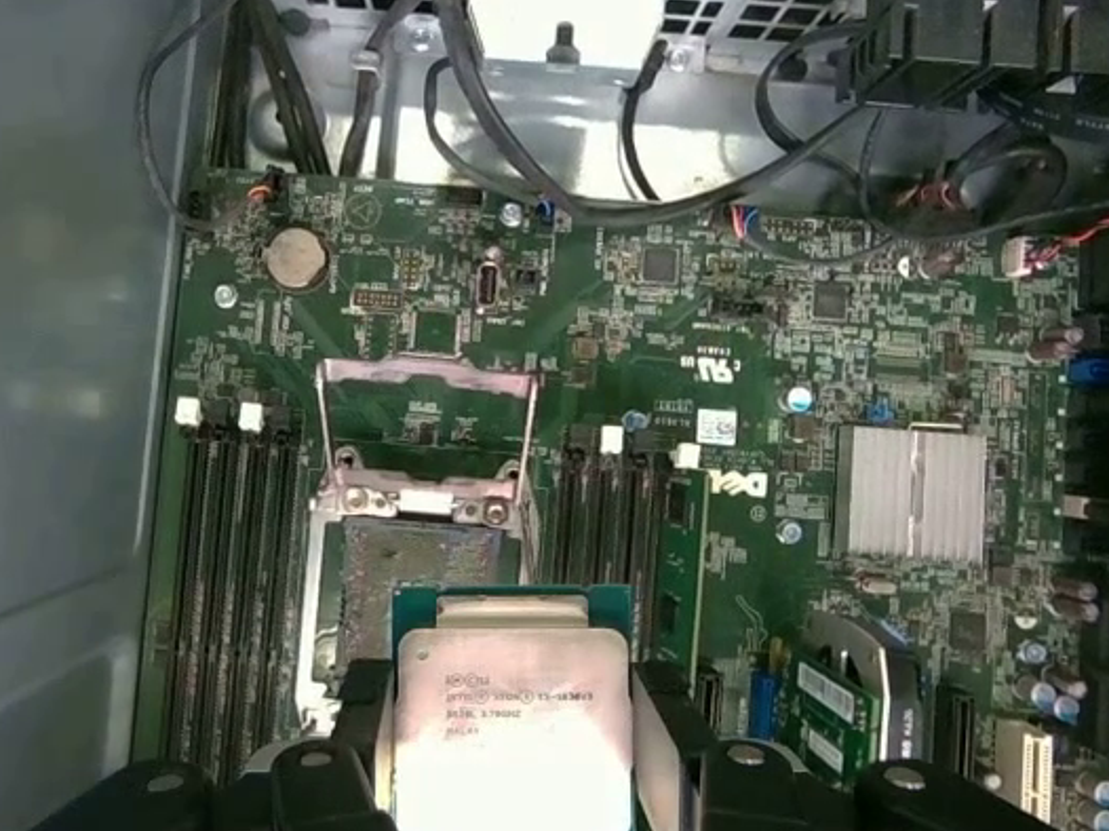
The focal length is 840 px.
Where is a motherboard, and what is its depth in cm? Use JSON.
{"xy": [846, 469], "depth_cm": 27.1}
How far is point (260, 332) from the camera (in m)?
0.283
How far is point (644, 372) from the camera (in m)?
0.281
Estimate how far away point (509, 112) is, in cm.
30.0
